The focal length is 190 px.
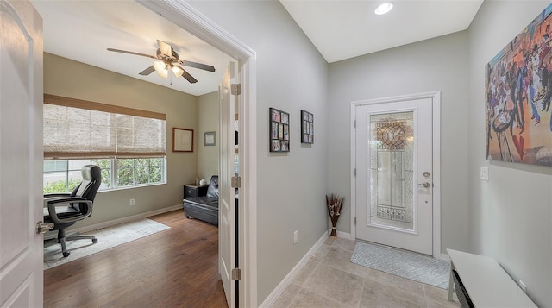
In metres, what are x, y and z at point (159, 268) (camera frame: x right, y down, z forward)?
(-1.37, 1.34, 2.26)

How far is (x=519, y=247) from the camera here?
1.26m

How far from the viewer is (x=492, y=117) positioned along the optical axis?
5.25 ft

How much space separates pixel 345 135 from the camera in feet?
9.76

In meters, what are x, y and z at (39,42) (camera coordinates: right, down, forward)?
(-1.13, -0.53, 0.92)

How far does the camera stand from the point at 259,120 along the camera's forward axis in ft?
5.18

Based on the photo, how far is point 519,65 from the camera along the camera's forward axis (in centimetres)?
124

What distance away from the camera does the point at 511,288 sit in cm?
122

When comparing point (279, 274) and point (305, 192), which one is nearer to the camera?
point (279, 274)

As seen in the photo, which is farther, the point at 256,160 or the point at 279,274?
the point at 279,274

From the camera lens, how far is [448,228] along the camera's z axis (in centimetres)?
238

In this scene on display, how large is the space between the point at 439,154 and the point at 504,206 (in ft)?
3.51

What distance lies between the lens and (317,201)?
8.93 feet

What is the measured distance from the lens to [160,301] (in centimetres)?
177

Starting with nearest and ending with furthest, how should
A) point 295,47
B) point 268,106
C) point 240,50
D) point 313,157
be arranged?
1. point 240,50
2. point 268,106
3. point 295,47
4. point 313,157

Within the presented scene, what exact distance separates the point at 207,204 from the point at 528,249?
381cm

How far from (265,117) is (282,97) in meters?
0.37

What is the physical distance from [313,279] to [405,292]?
2.85 ft

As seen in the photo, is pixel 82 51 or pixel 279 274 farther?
pixel 82 51

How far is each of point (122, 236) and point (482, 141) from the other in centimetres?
481

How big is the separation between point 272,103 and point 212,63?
203 cm

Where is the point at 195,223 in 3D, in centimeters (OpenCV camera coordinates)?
(-156, 134, 373)

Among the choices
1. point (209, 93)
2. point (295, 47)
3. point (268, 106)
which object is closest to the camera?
point (268, 106)
